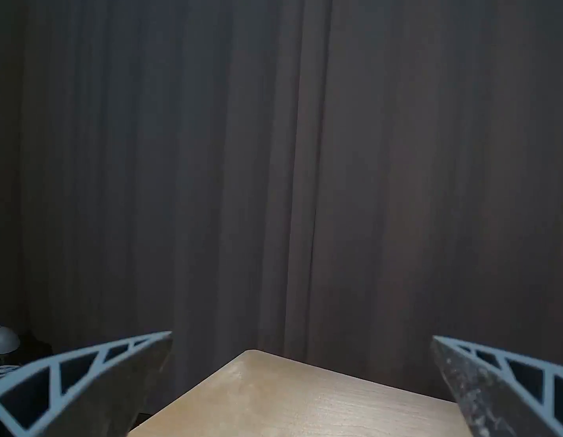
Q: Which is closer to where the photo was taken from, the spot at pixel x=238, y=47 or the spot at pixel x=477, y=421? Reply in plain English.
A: The spot at pixel x=477, y=421 sits closer.
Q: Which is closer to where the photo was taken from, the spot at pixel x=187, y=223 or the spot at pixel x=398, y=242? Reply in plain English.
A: The spot at pixel x=398, y=242 sits closer.
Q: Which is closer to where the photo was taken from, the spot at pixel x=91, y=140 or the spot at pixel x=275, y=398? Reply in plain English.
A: The spot at pixel x=275, y=398 sits closer.
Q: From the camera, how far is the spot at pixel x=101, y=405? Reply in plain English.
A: Somewhere near 79 millimeters.
